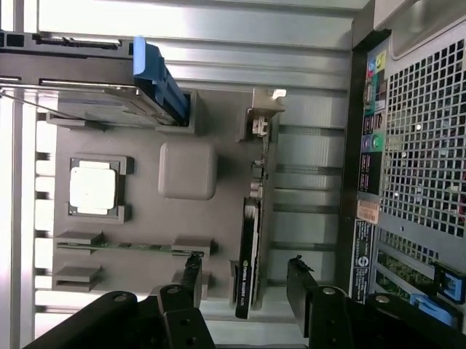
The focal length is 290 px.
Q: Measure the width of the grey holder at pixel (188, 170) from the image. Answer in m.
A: 0.030 m.
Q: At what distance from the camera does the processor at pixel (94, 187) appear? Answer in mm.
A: 269 mm.
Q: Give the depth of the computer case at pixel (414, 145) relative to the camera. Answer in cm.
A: 19.7 cm.
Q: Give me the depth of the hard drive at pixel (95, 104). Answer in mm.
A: 171 mm.
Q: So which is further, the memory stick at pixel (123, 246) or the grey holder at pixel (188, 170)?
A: The memory stick.
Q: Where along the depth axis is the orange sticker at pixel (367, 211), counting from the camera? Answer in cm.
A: 25.8 cm.
